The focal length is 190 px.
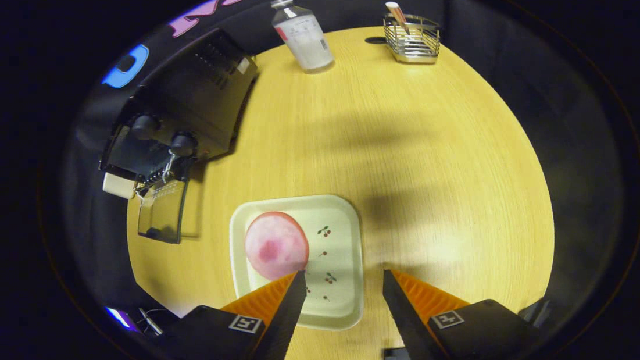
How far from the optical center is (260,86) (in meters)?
0.312

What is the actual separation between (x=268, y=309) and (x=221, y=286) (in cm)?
19.6

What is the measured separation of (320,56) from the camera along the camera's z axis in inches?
9.24

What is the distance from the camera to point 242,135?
27.4 centimetres

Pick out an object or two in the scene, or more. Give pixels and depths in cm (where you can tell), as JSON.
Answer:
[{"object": "square cream plate", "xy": [341, 262], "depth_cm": 16.3}, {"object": "round wooden table", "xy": [439, 174], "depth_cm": 15.6}, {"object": "wire basket", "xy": [413, 39]}, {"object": "clear bottle", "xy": [302, 34]}, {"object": "black toaster oven", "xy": [195, 98]}]

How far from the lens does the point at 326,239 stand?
0.176 meters

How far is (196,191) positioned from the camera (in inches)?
11.04

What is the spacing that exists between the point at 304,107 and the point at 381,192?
0.169m

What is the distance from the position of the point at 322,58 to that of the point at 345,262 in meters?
0.318

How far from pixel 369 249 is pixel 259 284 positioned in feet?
0.465

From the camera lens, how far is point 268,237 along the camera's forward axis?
0.194 m

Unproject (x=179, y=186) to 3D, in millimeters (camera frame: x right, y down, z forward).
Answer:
(-282, 6, 303)

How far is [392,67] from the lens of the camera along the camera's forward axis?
22.2 cm

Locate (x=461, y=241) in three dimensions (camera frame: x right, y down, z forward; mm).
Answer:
(127, 61, 129)

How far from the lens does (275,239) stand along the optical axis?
190 mm

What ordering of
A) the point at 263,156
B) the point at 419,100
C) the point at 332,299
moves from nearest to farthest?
1. the point at 332,299
2. the point at 419,100
3. the point at 263,156

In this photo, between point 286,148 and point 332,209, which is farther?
point 286,148
